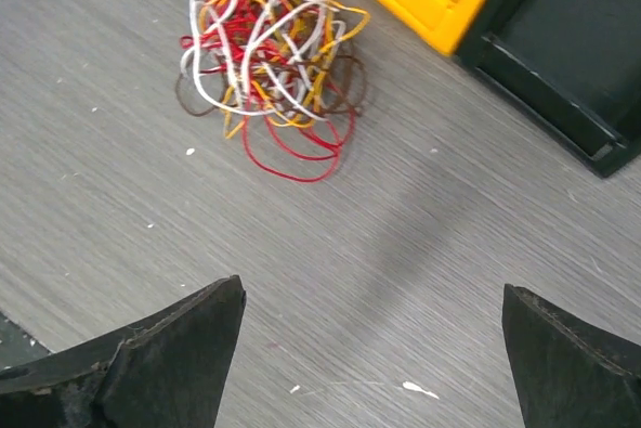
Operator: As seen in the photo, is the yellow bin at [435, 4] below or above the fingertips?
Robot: above
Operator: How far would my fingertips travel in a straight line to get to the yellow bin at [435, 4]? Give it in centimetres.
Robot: 19.6
